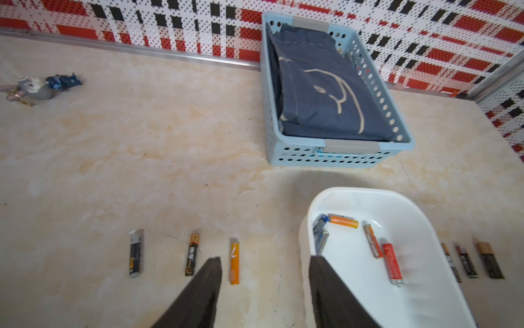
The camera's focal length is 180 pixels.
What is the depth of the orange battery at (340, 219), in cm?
26.7
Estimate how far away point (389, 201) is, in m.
0.249
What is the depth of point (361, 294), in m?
0.236
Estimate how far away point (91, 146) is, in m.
0.263
